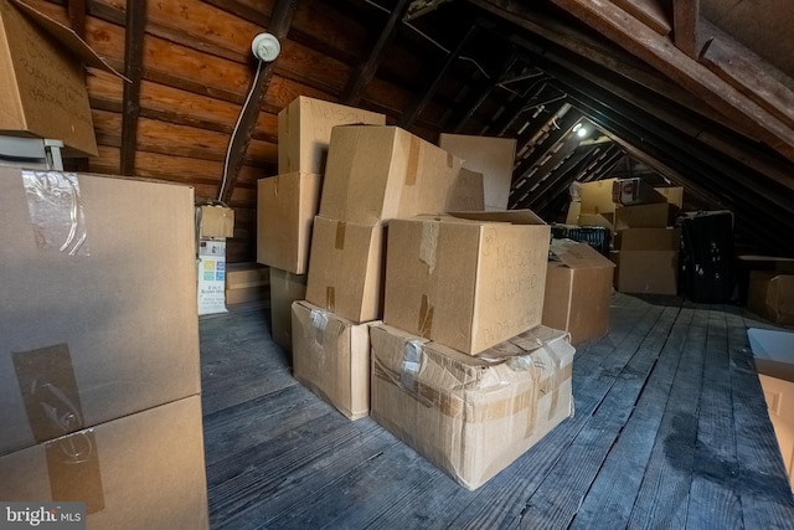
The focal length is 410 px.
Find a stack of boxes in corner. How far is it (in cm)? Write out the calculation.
Location: (637, 231)
Endpoints: (607, 179), (671, 293)
Size in pixels = √((671 - 607)² + (293 - 179)²) = 131 px
Physical size ≈ 138.4 cm
Depth = focal length · physical size / size in pixels = 410 · 138.4 / 131 = 433.2 cm
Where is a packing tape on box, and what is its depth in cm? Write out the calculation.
Location: (60, 423)
Endpoints: (36, 350), (88, 512)
Size in pixels = √((88 - 36)² + (512 - 350)²) = 170 px
Physical size ≈ 35.1 cm
Depth = focal length · physical size / size in pixels = 410 · 35.1 / 170 = 84.7 cm
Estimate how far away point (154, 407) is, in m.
0.948
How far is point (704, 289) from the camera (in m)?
3.872
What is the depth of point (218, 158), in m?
2.994
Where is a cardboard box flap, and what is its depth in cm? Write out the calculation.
Location: (501, 216)
Endpoints: (449, 214), (545, 221)
Size in pixels = √((545 - 449)² + (221 - 214)²) = 96 px
Physical size ≈ 34.7 cm
Depth = focal length · physical size / size in pixels = 410 · 34.7 / 96 = 148.2 cm
